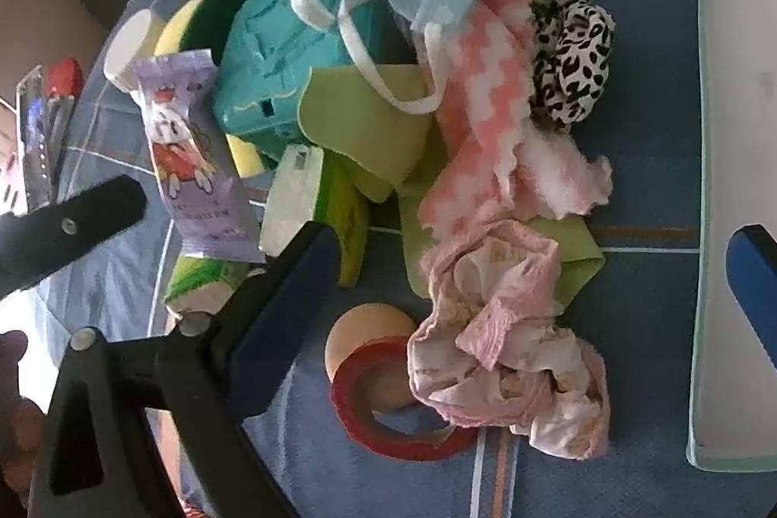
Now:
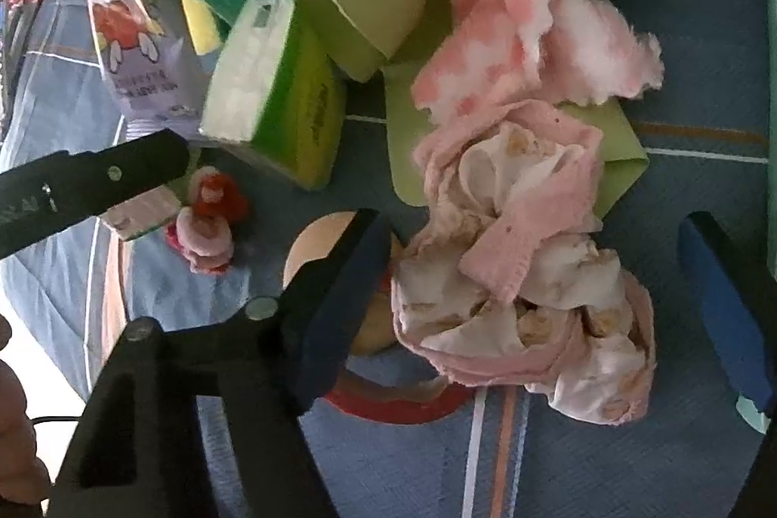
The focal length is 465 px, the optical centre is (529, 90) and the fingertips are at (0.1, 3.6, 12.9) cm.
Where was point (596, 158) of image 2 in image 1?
[552, 262]
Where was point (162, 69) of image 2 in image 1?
[216, 199]
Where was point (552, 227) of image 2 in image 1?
[520, 314]
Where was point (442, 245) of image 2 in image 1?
[442, 328]
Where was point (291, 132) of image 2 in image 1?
[328, 247]
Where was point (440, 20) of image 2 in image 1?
[439, 151]
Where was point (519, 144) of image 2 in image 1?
[499, 253]
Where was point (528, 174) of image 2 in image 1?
[505, 275]
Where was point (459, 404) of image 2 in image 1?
[464, 446]
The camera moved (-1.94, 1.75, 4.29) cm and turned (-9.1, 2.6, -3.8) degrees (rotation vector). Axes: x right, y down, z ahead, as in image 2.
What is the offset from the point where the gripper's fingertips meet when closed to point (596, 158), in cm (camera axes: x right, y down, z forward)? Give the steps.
Match in image 1: (552, 262)
Lens distortion: small
Corrected for the turn = (552, 262) rotated by (9.1, -2.6, 3.8) degrees = (522, 182)
Shift in x = 522 - 596 = -74 px
Pixels from centre = 522 - 529 = -7 px
Depth = (focal length · move right - pixels from centre · move ahead) / shift = (465 · (-1.94) - (-7) · 4.29) / (-74) = (-902.1 - (-30.03)) / (-74) = -872.07 / (-74) = 11.8 cm
Right of the camera = (x - centre x) · depth / focal length = (596 - 529) · 11.8 / 465 = 1.7 cm
Down from the camera = (y - centre y) · depth / focal length = (158 - 90) · 11.8 / 465 = 1.7 cm
Offset = (right, down, depth) - fingertips = (1.7, 1.7, 11.8) - (0.1, 3.6, 12.9) = (1.6, -1.9, -1.1) cm
If I closed now, would that point be between the fingertips? no
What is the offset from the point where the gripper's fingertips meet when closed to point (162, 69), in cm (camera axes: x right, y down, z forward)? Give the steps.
Match in image 1: (216, 199)
Lens distortion: too large to triangulate
Depth ≈ 12.3 cm
Right of the camera ≈ -12.6 cm
Down from the camera ≈ -0.7 cm
Offset = (right, down, depth) - fingertips = (-12.6, -0.7, 12.3) - (0.1, 3.6, 12.9) = (-12.7, -4.3, -0.6) cm
If I closed now, would that point be between the fingertips? no
